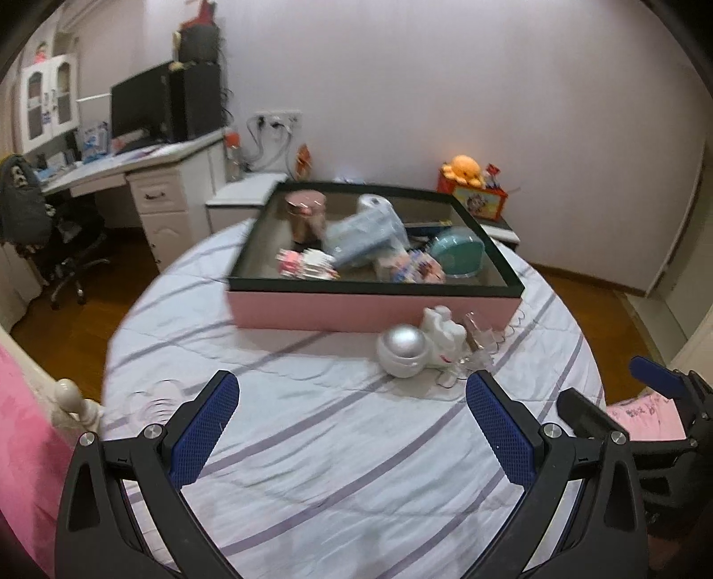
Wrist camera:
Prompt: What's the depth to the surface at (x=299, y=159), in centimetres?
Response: roughly 121 cm

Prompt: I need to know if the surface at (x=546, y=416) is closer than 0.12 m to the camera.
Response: no

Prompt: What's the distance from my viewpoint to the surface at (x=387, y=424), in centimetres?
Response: roughly 19 cm

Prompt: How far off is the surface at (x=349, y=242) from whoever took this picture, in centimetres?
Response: roughly 30 cm

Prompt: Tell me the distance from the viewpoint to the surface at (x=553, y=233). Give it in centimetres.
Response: roughly 145 cm

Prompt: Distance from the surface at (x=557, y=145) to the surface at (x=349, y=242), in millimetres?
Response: roughly 1643 mm

